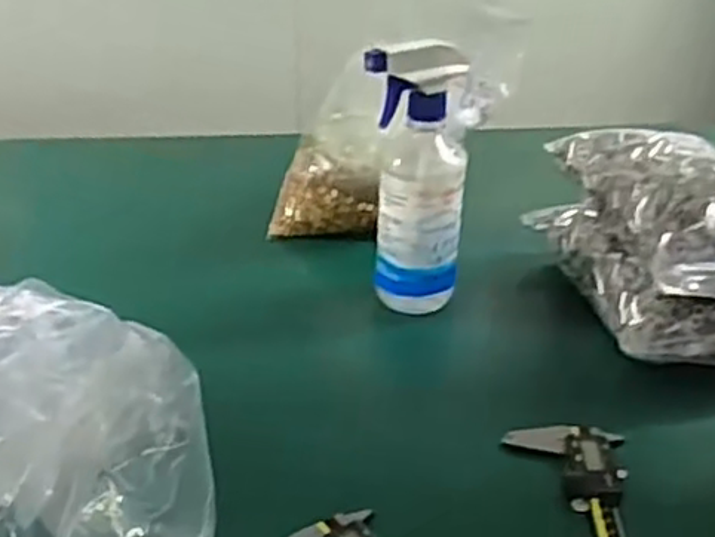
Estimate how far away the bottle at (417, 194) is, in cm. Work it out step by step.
Edge pixels: (417, 41), (426, 314)
True size ≈ 22.3 cm
Size in pixels = √((426 − 417)² + (314 − 41)²) = 273 px
Focal length ≈ 910 px
Depth = focal length × true size / size in pixels = 910 × 22.3 / 273 = 74.3 cm
